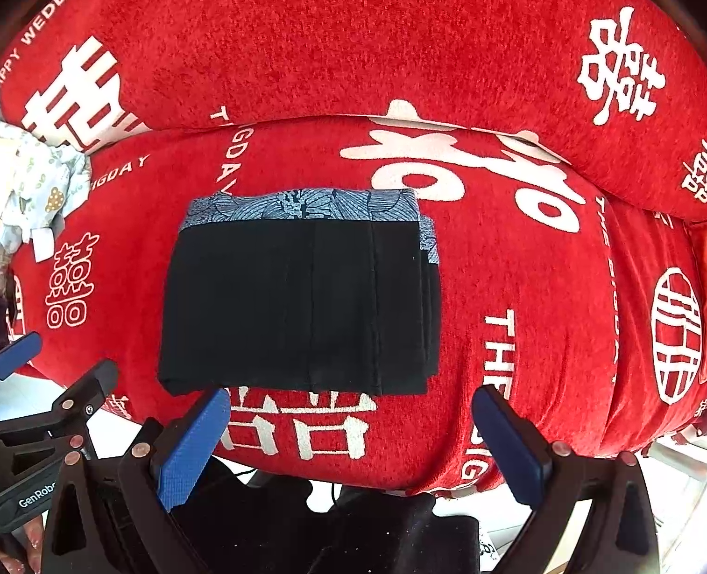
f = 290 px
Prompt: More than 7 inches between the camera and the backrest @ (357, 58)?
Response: Yes.

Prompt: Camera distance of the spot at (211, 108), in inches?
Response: About 13.2 inches.

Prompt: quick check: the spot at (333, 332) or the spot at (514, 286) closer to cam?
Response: The spot at (333, 332).

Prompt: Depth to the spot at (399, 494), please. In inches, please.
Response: About 12.1 inches.

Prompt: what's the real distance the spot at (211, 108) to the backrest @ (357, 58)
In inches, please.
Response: About 9.0 inches.

